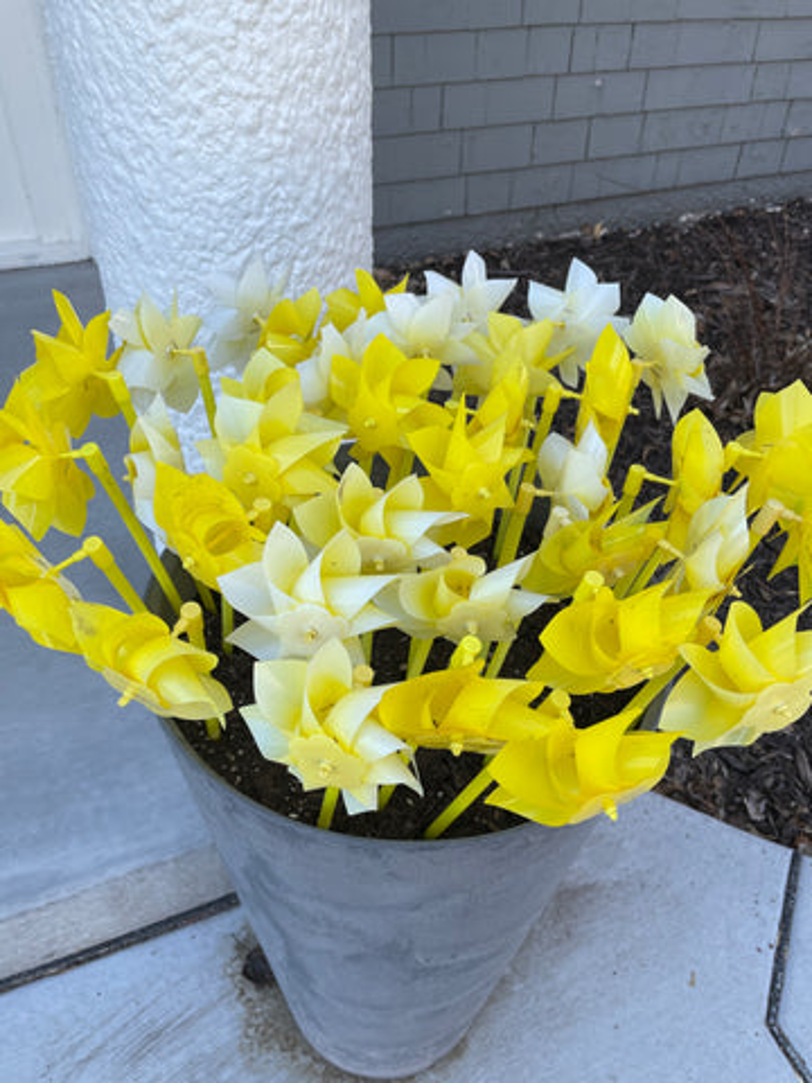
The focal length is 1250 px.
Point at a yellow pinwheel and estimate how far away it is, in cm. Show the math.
Position in the image: (578, 770)
Edges: (488, 797), (668, 750)
Size in pixels = sqrt((668 - 488)^2 + (797 - 750)^2) = 186 px
Physical size: about 11.5 cm
Distance = focal length * physical size / size in pixels = 1250 * 11.5 / 186 = 77.3 cm
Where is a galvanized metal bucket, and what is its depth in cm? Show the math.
Position in the image: (382, 921)
Edges: (224, 863), (508, 962)
Size in pixels = sqrt((508 - 224)^2 + (962 - 863)^2) = 301 px
Physical size: about 25.5 cm
Distance = focal length * physical size / size in pixels = 1250 * 25.5 / 301 = 105.9 cm
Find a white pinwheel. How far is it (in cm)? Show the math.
Position in the image: (328, 725)
Edges: (262, 662), (418, 793)
Size in pixels = sqrt((418 - 262)^2 + (793 - 662)^2) = 204 px
Physical size: about 12.7 cm
Distance = focal length * physical size / size in pixels = 1250 * 12.7 / 204 = 77.8 cm
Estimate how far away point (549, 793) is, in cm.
78.2
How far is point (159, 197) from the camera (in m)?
1.379
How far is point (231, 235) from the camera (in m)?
1.388
